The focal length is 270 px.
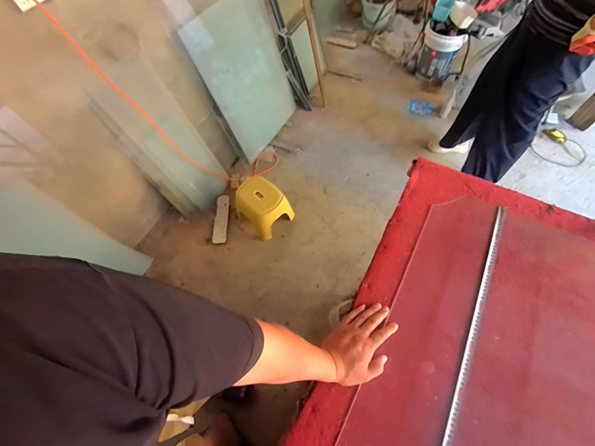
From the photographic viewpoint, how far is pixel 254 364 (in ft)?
1.153

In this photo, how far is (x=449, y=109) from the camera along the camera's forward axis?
202.1 centimetres

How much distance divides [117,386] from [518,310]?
0.780 meters

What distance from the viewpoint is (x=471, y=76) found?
1876mm

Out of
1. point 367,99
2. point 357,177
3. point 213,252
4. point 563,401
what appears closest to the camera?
point 563,401

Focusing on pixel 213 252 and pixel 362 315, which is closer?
pixel 362 315

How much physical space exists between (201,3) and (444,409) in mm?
1856

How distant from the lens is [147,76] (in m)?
1.297

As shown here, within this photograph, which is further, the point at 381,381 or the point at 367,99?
the point at 367,99

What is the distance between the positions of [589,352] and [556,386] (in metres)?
0.117

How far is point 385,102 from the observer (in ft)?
7.271

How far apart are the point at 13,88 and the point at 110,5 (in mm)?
483

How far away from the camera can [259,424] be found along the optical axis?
3.949ft

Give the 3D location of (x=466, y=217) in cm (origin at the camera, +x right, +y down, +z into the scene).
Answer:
(46.9, -1.5, 74.6)

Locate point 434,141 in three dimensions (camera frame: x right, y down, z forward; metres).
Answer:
(1.000, -0.599, 1.967)

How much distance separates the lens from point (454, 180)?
0.809 metres

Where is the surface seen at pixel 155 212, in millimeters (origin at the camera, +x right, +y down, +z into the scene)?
(-882, -66, 1679)

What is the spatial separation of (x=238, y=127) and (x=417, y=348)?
2.191 m

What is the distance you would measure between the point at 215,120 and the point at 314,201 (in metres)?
0.902

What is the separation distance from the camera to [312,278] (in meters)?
1.533

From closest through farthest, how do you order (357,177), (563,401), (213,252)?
(563,401) < (213,252) < (357,177)

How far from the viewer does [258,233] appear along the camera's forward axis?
1.666 m
